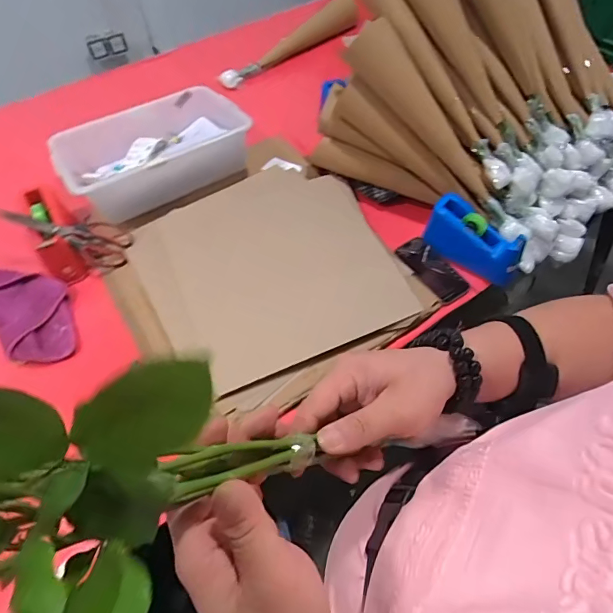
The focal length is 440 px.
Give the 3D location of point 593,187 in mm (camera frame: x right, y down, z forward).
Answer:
(663, -275, 978)

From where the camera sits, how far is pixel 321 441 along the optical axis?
0.995ft

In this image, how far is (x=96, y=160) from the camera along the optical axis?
114.9 cm

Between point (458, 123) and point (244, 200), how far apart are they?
510mm

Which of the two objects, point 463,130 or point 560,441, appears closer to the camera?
point 560,441

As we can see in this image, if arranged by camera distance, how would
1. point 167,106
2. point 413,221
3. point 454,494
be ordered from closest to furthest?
point 454,494, point 413,221, point 167,106

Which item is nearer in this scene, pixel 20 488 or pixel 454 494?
pixel 20 488

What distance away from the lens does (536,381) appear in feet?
1.223

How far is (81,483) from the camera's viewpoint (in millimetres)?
166

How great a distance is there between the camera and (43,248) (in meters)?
0.878

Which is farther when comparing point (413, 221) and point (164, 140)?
point (164, 140)

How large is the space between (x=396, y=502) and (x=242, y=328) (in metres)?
0.743

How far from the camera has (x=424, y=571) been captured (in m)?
0.292

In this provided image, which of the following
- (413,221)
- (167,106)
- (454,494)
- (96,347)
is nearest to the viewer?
(454,494)

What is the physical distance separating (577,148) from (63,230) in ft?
3.704

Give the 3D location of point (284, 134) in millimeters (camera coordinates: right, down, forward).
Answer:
(-76, -615, 1546)

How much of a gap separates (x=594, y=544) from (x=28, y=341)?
897mm

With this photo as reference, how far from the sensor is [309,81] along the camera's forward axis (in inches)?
55.14

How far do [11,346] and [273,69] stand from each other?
3.648 feet

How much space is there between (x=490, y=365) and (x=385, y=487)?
0.147 meters

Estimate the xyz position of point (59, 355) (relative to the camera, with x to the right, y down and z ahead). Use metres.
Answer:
(-0.459, 0.090, 0.838)

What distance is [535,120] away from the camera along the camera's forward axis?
3.082 ft

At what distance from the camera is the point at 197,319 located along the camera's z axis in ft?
3.382
